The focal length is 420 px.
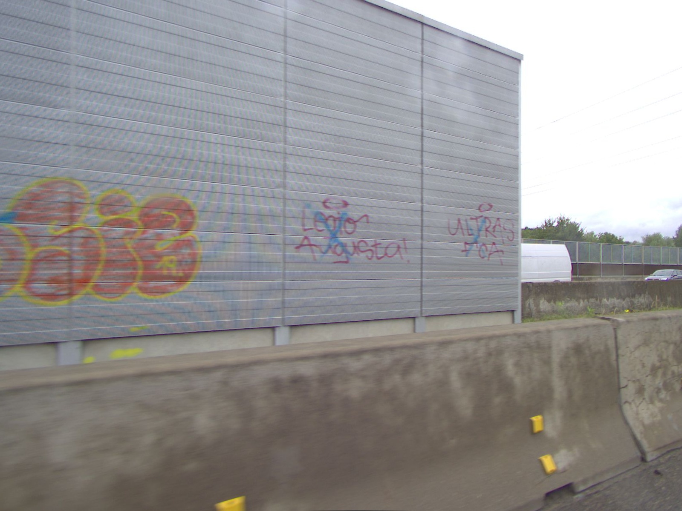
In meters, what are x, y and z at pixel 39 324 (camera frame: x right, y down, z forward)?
(-2.61, 0.58, 3.78)

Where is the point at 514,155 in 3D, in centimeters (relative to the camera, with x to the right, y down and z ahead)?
(280, -156, 665)

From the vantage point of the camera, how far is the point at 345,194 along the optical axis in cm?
519

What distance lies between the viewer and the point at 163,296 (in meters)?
4.24

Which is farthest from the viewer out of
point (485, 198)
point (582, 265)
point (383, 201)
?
point (582, 265)

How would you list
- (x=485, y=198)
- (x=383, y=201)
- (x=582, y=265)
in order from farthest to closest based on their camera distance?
1. (x=582, y=265)
2. (x=485, y=198)
3. (x=383, y=201)

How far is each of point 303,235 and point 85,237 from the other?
2148mm

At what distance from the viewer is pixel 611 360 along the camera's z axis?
3.11 meters

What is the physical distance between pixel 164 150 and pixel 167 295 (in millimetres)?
1385

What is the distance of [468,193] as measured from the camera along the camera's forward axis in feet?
20.2

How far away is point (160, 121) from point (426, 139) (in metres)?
3.32

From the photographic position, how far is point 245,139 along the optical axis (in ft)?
15.0

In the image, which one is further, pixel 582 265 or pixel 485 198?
pixel 582 265

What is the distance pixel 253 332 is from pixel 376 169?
2.46 meters

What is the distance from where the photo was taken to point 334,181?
511 cm

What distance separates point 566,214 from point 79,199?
174ft

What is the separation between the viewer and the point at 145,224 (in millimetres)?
4190

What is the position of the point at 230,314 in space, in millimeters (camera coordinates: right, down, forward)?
(-1181, 606, 4582)

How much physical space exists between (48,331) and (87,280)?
0.51 meters

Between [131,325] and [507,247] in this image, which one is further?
[507,247]

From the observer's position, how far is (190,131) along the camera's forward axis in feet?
14.4

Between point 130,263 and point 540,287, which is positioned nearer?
point 130,263

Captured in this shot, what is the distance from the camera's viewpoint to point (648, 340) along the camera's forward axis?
3388 millimetres
